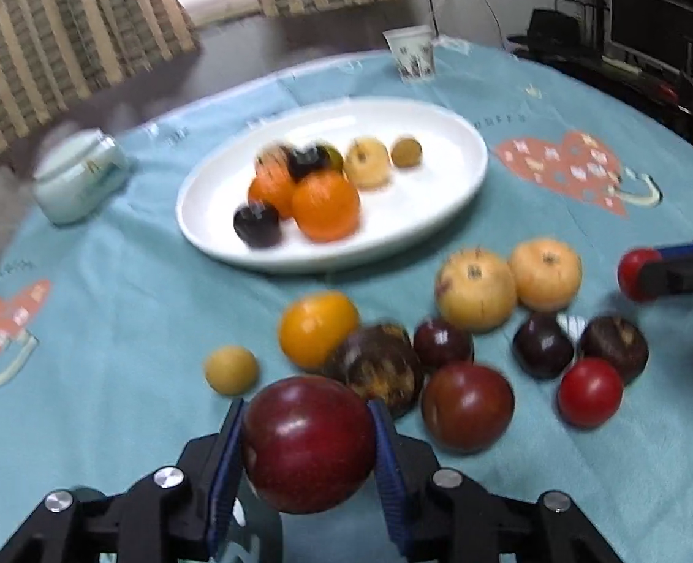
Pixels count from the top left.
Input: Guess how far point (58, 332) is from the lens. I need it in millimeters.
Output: 238 millimeters.
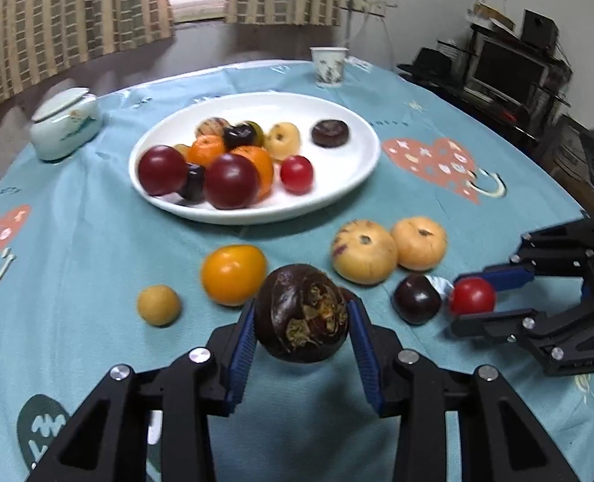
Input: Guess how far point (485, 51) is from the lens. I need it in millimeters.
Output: 967 millimeters.
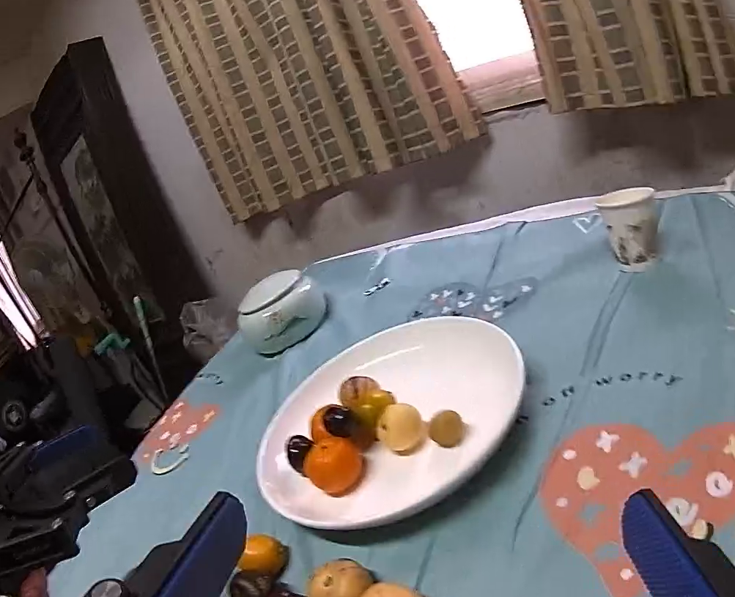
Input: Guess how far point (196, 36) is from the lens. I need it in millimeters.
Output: 1182 millimeters.
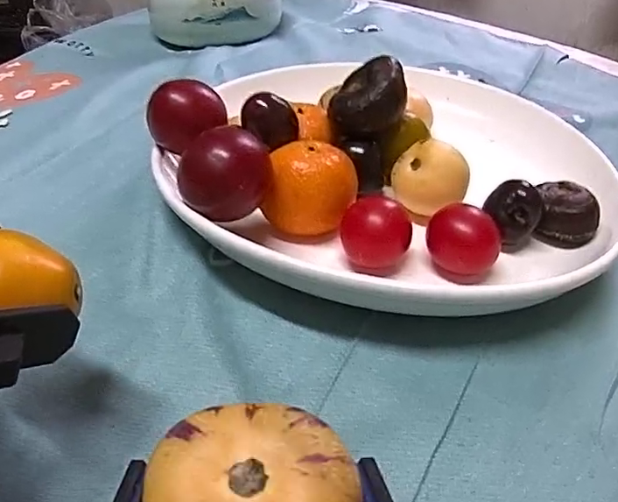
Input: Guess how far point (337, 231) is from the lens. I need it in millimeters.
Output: 256 millimeters.
